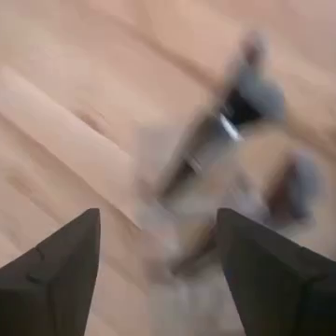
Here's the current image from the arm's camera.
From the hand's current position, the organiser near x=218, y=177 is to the right.
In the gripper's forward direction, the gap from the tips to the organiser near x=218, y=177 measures 5.4 in.
